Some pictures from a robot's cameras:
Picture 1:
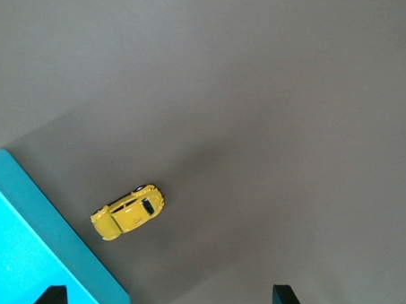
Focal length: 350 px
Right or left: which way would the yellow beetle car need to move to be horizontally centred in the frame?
right
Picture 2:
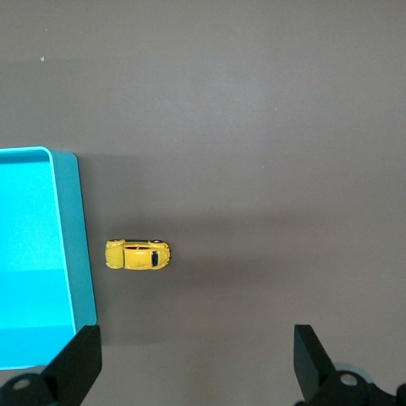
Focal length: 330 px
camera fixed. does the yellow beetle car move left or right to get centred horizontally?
right
